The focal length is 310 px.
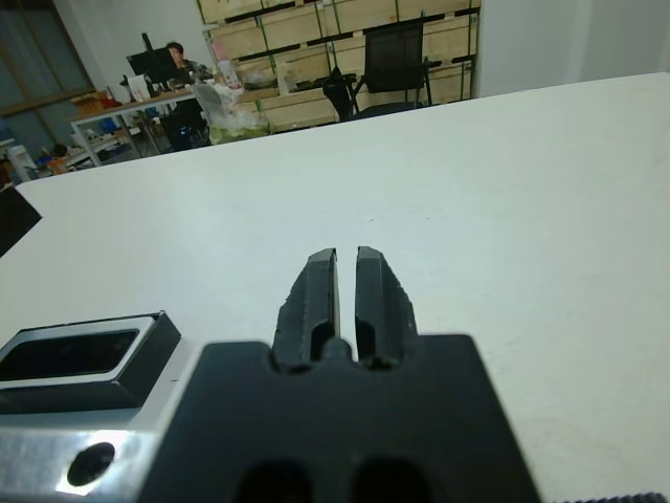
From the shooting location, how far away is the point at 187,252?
0.954 feet

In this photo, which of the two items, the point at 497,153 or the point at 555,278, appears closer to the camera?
the point at 555,278

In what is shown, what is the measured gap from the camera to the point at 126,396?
15.4 centimetres

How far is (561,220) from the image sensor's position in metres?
0.225

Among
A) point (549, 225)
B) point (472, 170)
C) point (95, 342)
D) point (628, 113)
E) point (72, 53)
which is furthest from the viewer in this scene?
point (72, 53)

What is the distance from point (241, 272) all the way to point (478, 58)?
2.673 metres

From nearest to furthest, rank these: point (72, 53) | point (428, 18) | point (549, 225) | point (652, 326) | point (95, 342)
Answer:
point (652, 326), point (95, 342), point (549, 225), point (428, 18), point (72, 53)

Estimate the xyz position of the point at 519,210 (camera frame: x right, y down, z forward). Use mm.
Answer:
(137, -47, 246)

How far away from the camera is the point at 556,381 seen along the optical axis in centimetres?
13.3

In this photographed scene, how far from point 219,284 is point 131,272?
10.3 cm

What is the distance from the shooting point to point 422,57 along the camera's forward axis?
205.0cm

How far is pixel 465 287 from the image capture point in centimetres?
18.8

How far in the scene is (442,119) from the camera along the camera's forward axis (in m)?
0.495

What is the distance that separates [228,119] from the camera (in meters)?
2.269

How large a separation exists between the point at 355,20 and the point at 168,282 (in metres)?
2.659

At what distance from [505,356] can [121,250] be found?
357 millimetres

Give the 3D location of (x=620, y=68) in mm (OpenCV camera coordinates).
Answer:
(1867, -1364, 2039)

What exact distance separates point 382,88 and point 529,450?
2466 mm

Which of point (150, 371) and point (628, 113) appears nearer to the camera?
point (150, 371)

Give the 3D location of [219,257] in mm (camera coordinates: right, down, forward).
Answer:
(-111, -10, 272)

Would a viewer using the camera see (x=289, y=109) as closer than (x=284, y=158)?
No

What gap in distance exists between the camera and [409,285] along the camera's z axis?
0.199 metres

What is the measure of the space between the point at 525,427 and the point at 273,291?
16.2 cm
